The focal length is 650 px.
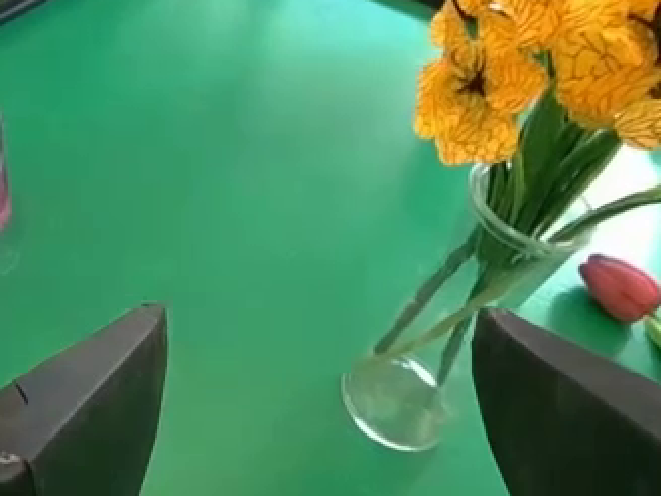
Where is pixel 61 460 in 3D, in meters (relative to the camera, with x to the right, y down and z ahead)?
(-0.028, 0.022, 0.065)

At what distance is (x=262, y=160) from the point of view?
43.7 centimetres

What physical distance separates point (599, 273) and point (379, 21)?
330 millimetres

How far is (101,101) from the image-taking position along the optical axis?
43.5cm

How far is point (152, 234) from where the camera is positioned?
36.8cm

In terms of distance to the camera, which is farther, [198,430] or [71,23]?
[71,23]

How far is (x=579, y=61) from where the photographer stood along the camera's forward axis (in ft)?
0.36

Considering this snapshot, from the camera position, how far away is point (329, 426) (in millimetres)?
318

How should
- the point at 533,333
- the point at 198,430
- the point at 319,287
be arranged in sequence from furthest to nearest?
the point at 319,287, the point at 198,430, the point at 533,333

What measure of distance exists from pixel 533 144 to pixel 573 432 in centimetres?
11.3

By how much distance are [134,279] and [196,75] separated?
0.671 feet

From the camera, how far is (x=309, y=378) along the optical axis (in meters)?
0.33

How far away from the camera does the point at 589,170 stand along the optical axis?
18.4 cm

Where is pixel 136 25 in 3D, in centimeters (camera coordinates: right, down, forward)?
(-15.9, -18.2, 51.2)

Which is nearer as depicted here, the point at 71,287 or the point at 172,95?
the point at 71,287

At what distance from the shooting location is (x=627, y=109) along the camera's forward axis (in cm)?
11.5

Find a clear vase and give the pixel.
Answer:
(428, 386)

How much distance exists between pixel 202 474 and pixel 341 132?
278 millimetres
